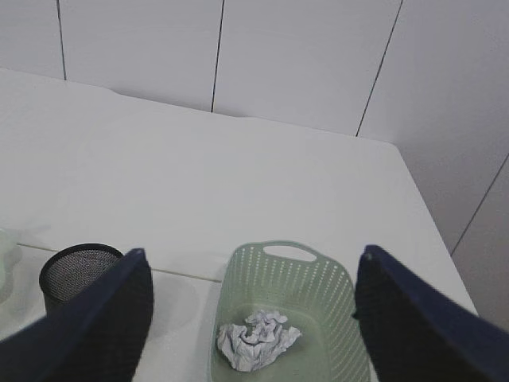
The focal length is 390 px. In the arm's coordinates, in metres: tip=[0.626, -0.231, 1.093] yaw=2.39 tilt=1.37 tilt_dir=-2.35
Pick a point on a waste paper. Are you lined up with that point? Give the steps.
Waste paper: at (259, 341)
Spot straight below the gripper: below the image
Error right in the image ~ 0.061 m
Error up in the image ~ 0.158 m
Image right, in the arm's axes = (cos(yaw), sin(yaw)) = (cos(2.39), sin(2.39)) = (-0.731, 0.683)
Image up, in the arm's axes = (-sin(yaw), cos(yaw)) = (-0.683, -0.731)
Move = error right * image right + error up * image up = 0.061 * (-0.731, 0.683) + 0.158 * (-0.683, -0.731) = (-0.153, -0.074) m
Target = tip + move = (0.626, -0.231) + (-0.153, -0.074) = (0.473, -0.305) m
Distance to move = sqrt((-0.153)**2 + (-0.074)**2) = 0.170 m
Lined up (within 0.02 m)? 0.170 >= 0.02, so no
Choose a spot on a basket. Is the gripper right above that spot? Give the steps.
Basket: at (319, 278)
Spot straight below the gripper: below the image
Error right in the image ~ 0.140 m
Error up in the image ~ 0.243 m
Image right, in the arm's axes = (cos(yaw), sin(yaw)) = (cos(2.39), sin(2.39)) = (-0.731, 0.683)
Image up, in the arm's axes = (-sin(yaw), cos(yaw)) = (-0.683, -0.731)
Move = error right * image right + error up * image up = 0.140 * (-0.731, 0.683) + 0.243 * (-0.683, -0.731) = (-0.268, -0.082) m
Target = tip + move = (0.626, -0.231) + (-0.268, -0.082) = (0.358, -0.313) m
Distance to move = sqrt((-0.268)**2 + (-0.082)**2) = 0.280 m
Lined up (within 0.02 m)? 0.280 >= 0.02, so no
